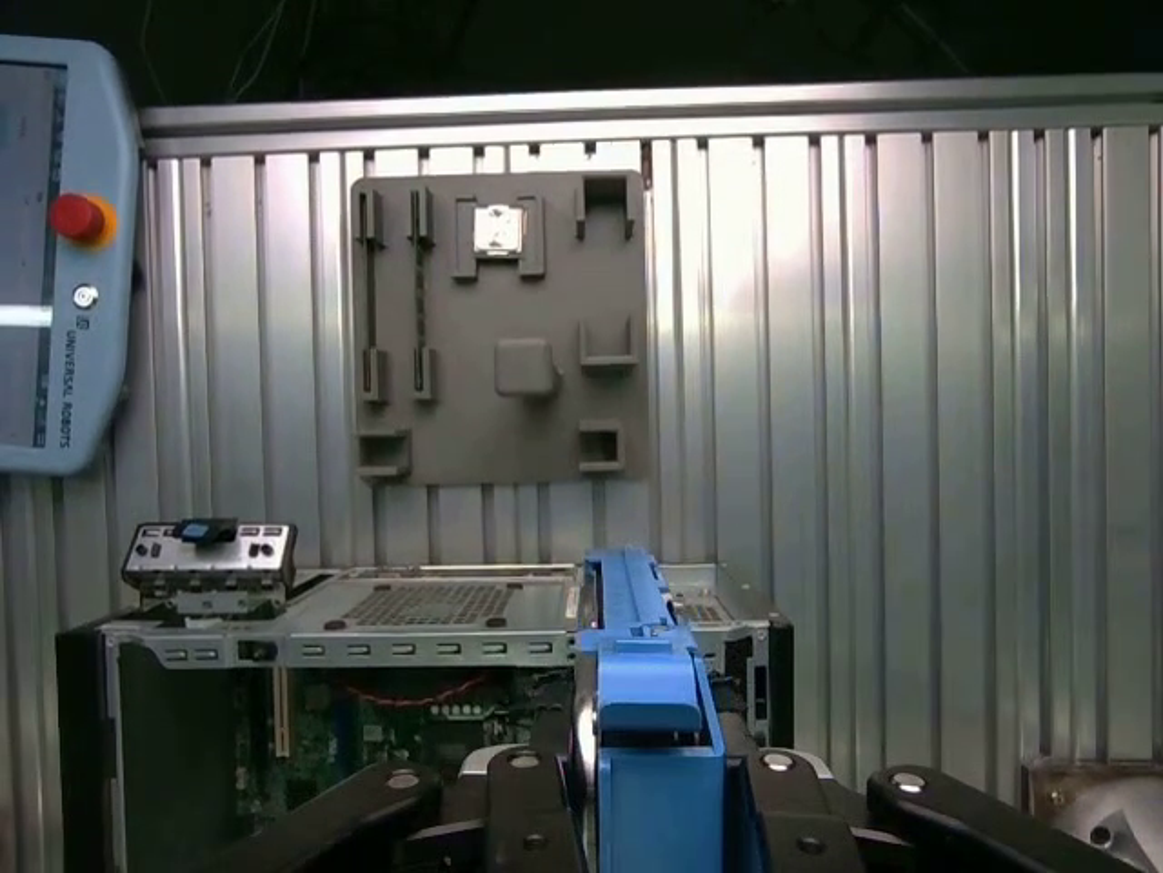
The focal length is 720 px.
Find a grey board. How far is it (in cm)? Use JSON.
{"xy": [502, 373], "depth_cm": 36.9}
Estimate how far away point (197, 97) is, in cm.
135.7
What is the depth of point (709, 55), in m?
1.322
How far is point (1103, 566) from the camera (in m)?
0.510
